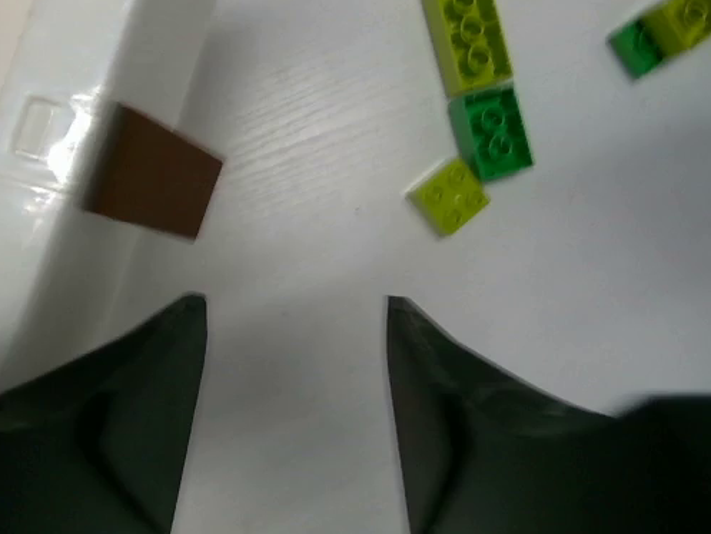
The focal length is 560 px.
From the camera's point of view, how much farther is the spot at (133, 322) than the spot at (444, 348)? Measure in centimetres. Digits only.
19.4
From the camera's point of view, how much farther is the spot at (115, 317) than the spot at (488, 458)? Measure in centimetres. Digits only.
23.4
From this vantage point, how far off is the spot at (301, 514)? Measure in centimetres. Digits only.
32.5
